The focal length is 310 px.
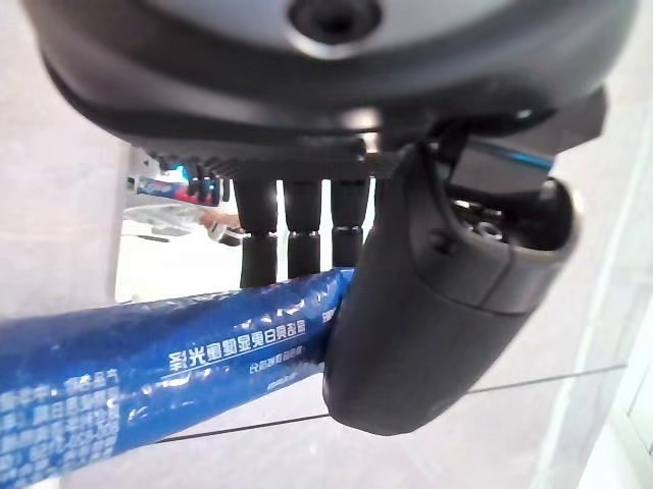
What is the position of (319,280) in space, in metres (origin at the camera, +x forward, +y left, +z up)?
(0.109, 0.003, -0.009)

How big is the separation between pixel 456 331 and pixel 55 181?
44.0 cm

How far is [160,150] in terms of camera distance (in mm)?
63

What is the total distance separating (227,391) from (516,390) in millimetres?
845

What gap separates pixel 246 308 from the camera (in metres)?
0.089

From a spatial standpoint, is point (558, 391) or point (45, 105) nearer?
point (45, 105)

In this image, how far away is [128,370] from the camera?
0.211 feet

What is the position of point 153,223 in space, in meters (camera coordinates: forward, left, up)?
(0.383, 0.219, 0.042)

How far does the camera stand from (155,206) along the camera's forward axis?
0.380 meters

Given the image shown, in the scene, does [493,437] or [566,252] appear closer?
[566,252]

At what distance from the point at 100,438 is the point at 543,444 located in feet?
3.590

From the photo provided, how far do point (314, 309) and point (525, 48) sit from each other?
0.266ft

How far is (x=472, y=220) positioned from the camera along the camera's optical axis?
54 millimetres

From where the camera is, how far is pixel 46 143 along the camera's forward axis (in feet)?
1.063

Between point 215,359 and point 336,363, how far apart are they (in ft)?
0.100

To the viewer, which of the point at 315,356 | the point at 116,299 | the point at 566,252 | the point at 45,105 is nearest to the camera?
the point at 566,252

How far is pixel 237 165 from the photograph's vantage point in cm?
8.1

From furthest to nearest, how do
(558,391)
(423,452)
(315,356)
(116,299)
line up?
1. (558,391)
2. (423,452)
3. (116,299)
4. (315,356)

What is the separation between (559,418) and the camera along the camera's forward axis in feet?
2.680

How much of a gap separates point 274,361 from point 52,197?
0.396 meters

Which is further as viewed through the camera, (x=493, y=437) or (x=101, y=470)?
(x=493, y=437)

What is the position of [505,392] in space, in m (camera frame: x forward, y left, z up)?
(0.709, -0.412, -0.315)

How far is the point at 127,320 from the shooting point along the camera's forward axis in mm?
69
